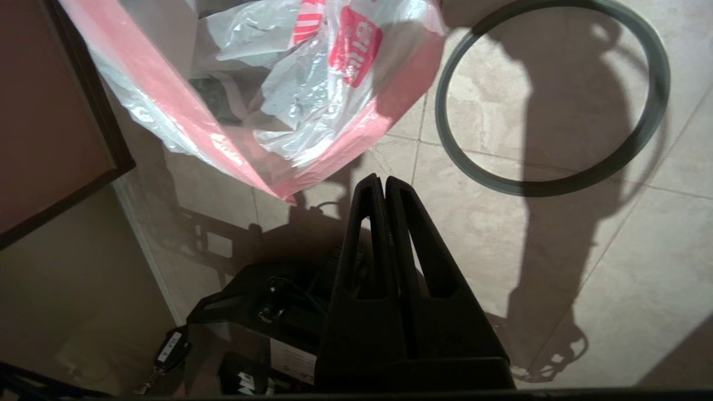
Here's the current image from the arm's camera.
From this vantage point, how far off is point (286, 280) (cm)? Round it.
53
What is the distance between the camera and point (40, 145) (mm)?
628
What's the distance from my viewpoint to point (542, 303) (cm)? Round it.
63
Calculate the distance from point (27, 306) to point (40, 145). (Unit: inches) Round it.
13
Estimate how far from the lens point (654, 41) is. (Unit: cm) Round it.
36
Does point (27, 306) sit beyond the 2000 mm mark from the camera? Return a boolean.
false
